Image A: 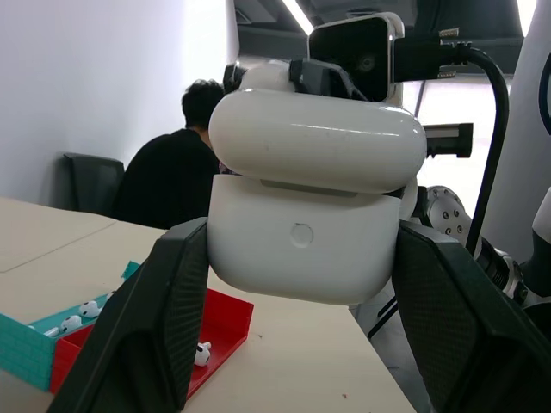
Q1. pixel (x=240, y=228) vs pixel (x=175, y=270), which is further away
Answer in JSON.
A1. {"result": "pixel (x=240, y=228)"}

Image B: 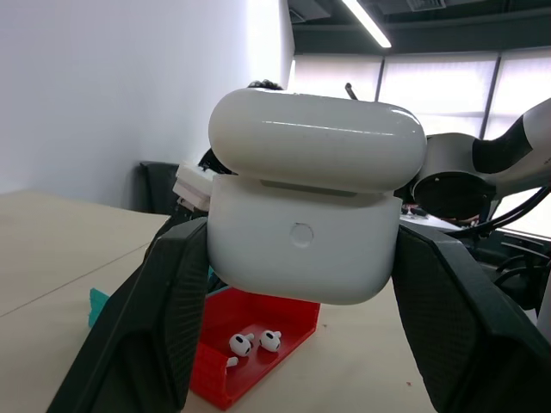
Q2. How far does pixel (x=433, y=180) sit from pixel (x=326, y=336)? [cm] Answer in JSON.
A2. {"result_cm": 18.6}

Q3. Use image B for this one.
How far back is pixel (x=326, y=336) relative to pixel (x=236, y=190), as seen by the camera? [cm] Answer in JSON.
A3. {"result_cm": 25.6}

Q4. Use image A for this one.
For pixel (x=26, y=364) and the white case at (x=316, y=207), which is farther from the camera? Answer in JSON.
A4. {"result": "pixel (x=26, y=364)"}

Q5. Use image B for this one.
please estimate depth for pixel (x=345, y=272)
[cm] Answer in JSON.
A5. {"result_cm": 8.6}

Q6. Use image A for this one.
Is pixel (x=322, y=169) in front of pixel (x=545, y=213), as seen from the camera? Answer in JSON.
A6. {"result": true}

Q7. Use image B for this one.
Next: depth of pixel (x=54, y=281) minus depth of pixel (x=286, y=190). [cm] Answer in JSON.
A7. {"result_cm": 27.8}

